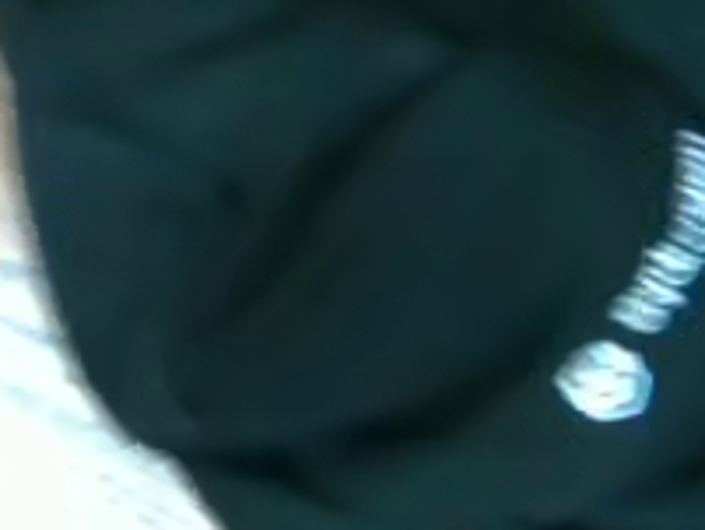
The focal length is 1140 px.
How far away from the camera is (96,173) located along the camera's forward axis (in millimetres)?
348

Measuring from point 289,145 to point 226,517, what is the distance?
4.92 inches

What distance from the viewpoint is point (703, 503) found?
363 millimetres

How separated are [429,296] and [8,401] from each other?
0.473ft

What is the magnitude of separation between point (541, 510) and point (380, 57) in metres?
0.143

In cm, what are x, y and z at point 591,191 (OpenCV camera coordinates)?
(6.3, -2.1, 33.8)

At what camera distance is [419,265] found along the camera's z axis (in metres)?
0.349

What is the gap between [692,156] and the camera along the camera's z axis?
0.333 meters

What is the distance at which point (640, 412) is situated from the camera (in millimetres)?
355

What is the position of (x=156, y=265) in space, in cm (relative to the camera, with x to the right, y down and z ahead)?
(-6.2, 0.0, 35.6)

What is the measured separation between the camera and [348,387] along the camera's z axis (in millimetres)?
360

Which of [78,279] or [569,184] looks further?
[78,279]

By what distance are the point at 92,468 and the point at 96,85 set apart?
0.428ft

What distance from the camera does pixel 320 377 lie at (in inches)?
14.19

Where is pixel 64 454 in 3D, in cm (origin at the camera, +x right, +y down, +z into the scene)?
(-9.7, 6.5, 38.0)

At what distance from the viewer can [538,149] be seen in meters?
0.336

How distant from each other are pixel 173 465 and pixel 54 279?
73 millimetres

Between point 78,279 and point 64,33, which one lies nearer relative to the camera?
point 64,33

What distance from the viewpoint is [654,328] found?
34.7 centimetres

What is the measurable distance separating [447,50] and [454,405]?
0.345ft
